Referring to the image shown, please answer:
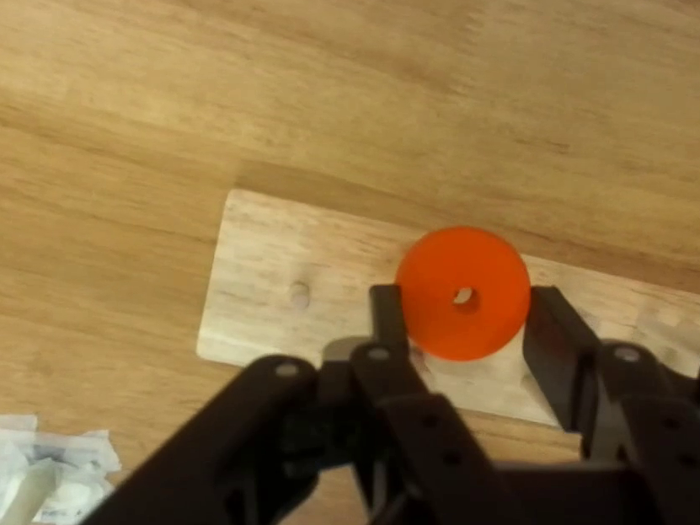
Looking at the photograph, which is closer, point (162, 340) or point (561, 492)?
point (561, 492)

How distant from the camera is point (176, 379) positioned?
0.665 feet

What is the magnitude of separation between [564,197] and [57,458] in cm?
18.7

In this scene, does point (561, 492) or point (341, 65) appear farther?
point (341, 65)

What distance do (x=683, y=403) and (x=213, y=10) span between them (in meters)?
0.160

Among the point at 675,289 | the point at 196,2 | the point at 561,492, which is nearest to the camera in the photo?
the point at 561,492

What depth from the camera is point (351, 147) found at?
0.640ft

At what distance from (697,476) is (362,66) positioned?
0.480ft

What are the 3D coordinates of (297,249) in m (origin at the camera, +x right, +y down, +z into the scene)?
(-0.016, -0.004, 0.195)

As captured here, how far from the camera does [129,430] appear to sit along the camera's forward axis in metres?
0.204

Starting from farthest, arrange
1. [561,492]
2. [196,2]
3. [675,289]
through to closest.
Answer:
[675,289]
[196,2]
[561,492]

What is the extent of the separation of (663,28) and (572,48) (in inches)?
1.22

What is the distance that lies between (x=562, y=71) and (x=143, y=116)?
132 mm

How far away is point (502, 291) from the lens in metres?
0.162

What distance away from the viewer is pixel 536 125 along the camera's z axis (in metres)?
0.200

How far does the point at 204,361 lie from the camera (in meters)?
0.203

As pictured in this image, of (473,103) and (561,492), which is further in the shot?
(473,103)

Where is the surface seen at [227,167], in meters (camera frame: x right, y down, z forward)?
(-0.038, -0.030, 0.192)

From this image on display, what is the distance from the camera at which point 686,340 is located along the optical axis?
0.684ft

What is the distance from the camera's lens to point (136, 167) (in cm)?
18.9

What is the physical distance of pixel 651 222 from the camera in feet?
0.690

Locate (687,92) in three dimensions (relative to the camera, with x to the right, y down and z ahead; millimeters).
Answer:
(112, -56, 204)

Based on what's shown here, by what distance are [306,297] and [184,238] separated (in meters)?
0.042
